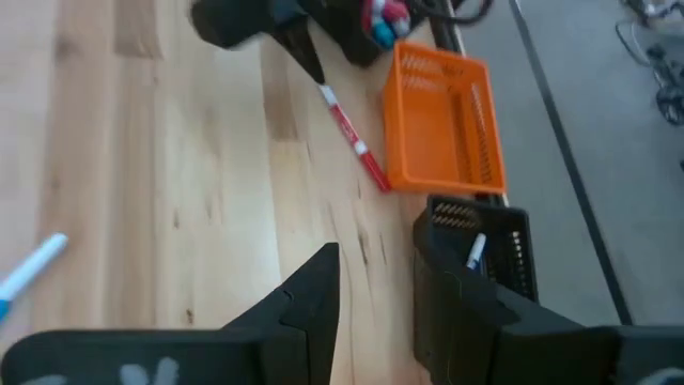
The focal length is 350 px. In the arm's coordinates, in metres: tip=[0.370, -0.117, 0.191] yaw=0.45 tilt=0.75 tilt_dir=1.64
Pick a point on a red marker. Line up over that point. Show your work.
Red marker: at (345, 126)
Going straight down, the gripper lands at: (274, 290)
Gap right in the picture ≈ 0.060 m
Gap up in the picture ≈ 0.163 m
Picture right, in the arm's axes = (cos(yaw), sin(yaw)) = (cos(0.45), sin(0.45)) = (0.900, 0.435)
Picture up, in the arm's axes = (-sin(yaw), cos(yaw)) = (-0.435, 0.900)
Move = gap right × picture right + gap up × picture up = 0.060 × (0.900, 0.435) + 0.163 × (-0.435, 0.900) = (-0.017, 0.173) m
Target = tip + move = (0.370, -0.117) + (-0.017, 0.173) = (0.353, 0.056) m
Distance to move = √((-0.017)² + 0.173²) = 0.174 m
Already lined up (within 0.02 m)? 0.174 ≥ 0.02, so no
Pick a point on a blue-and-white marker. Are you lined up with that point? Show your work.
Blue-and-white marker: at (36, 262)
Going straight down, the gripper lands at: (274, 290)
Gap right in the picture ≈ -0.168 m
Gap up in the picture ≈ 0.013 m
Picture right, in the arm's axes = (cos(yaw), sin(yaw)) = (cos(0.45), sin(0.45)) = (0.900, 0.435)
Picture up, in the arm's axes = (-sin(yaw), cos(yaw)) = (-0.435, 0.900)
Move = gap right × picture right + gap up × picture up = -0.168 × (0.900, 0.435) + 0.013 × (-0.435, 0.900) = (-0.157, -0.061) m
Target = tip + move = (0.370, -0.117) + (-0.157, -0.061) = (0.213, -0.178) m
Distance to move = √((-0.157)² + (-0.061)²) = 0.168 m
Lined up (within 0.02 m)? 0.168 ≥ 0.02, so no
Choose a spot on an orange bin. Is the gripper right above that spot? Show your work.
Orange bin: at (445, 159)
Going straight down, the gripper lands at: (274, 290)
Gap right in the picture ≈ 0.179 m
Gap up in the picture ≈ 0.146 m
Picture right, in the arm's axes = (cos(yaw), sin(yaw)) = (cos(0.45), sin(0.45)) = (0.900, 0.435)
Picture up, in the arm's axes = (-sin(yaw), cos(yaw)) = (-0.435, 0.900)
Move = gap right × picture right + gap up × picture up = 0.179 × (0.900, 0.435) + 0.146 × (-0.435, 0.900) = (0.098, 0.209) m
Target = tip + move = (0.370, -0.117) + (0.098, 0.209) = (0.468, 0.092) m
Distance to move = √(0.098² + 0.209²) = 0.231 m
Lined up (within 0.02 m)? 0.231 ≥ 0.02, so no
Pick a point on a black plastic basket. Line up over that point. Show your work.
Black plastic basket: at (462, 218)
Going straight down, the gripper lands at: (274, 290)
Gap right in the picture ≈ 0.177 m
Gap up in the picture ≈ 0.072 m
Picture right, in the arm's axes = (cos(yaw), sin(yaw)) = (cos(0.45), sin(0.45)) = (0.900, 0.435)
Picture up, in the arm's axes = (-sin(yaw), cos(yaw)) = (-0.435, 0.900)
Move = gap right × picture right + gap up × picture up = 0.177 × (0.900, 0.435) + 0.072 × (-0.435, 0.900) = (0.128, 0.142) m
Target = tip + move = (0.370, -0.117) + (0.128, 0.142) = (0.498, 0.025) m
Distance to move = √(0.128² + 0.142²) = 0.191 m
Already lined up (within 0.02 m)? 0.191 ≥ 0.02, so no
